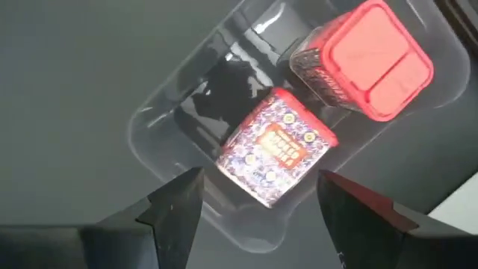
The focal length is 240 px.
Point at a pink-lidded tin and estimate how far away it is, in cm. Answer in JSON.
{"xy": [281, 140], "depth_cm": 19.0}
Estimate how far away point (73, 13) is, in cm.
20.5
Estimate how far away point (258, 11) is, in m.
0.212
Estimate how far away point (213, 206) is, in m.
0.257
